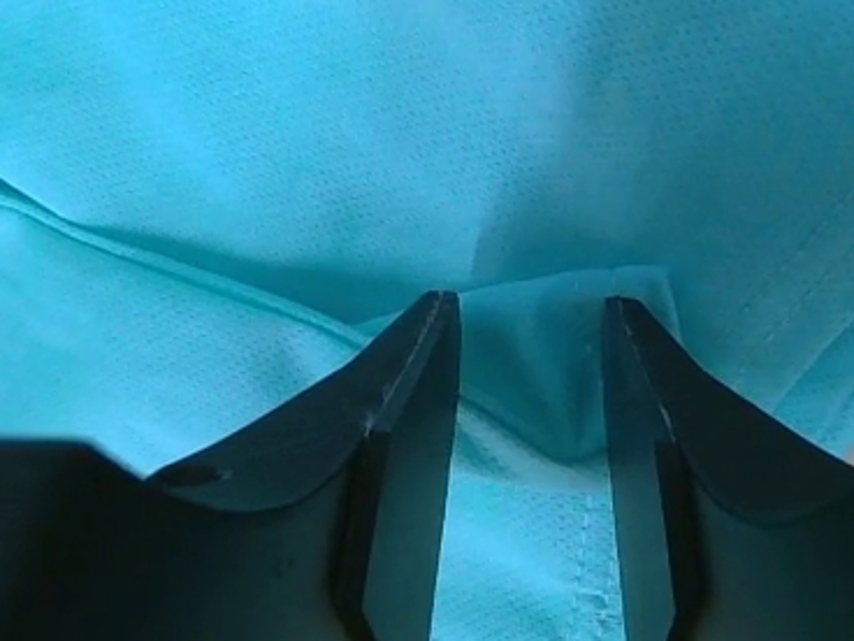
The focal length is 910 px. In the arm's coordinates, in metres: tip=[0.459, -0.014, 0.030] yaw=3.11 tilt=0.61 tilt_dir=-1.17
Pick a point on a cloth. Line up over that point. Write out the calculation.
Cloth: pixel (237, 19)
Where the gripper would land: (524, 313)
Gap right in the image ≈ -0.052 m
Gap up in the image ≈ 0.045 m
Image right, in the arm's axes = (cos(yaw), sin(yaw)) = (cos(3.11), sin(3.11)) = (-1.000, 0.032)
Image up, in the arm's axes = (-sin(yaw), cos(yaw)) = (-0.032, -1.000)
Move = gap right · image right + gap up · image up = -0.052 · (-1.000, 0.032) + 0.045 · (-0.032, -1.000) = (0.051, -0.047) m
New position = tip + move = (0.459, -0.014) + (0.051, -0.047) = (0.510, -0.061) m
Distance to move = √(0.051² + (-0.047)²) = 0.069 m
Lined up before moving (within 0.02 m)? 0.069 ≥ 0.02, so no
